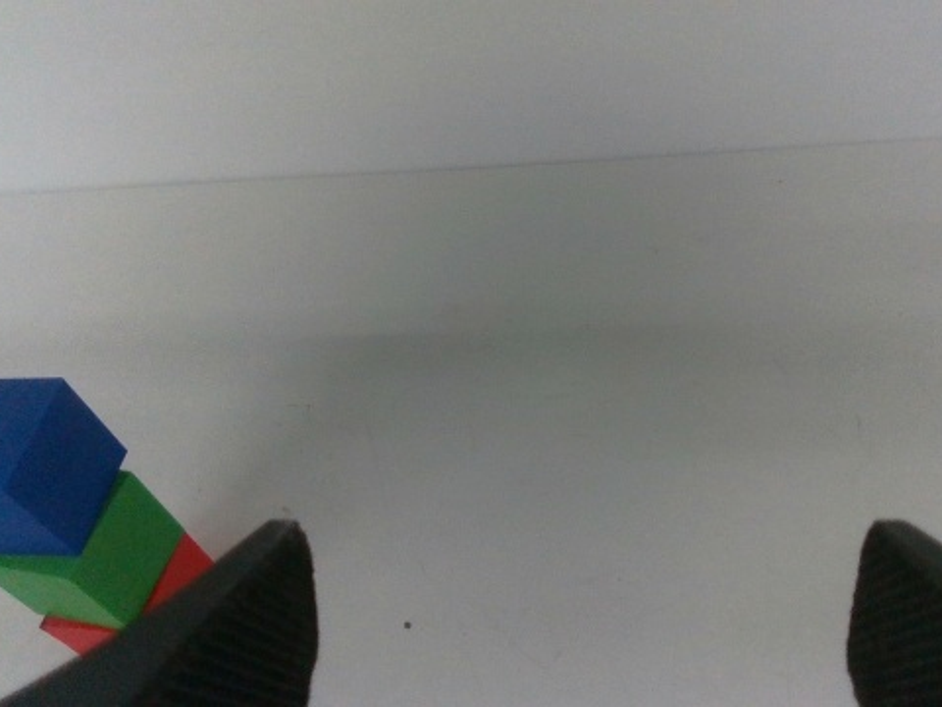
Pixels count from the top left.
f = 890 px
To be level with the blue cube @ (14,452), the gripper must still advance 0.189 meters.
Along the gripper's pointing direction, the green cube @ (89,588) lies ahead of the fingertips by 0.199 meters.
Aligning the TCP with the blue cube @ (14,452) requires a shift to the left.
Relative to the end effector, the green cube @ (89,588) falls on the left.
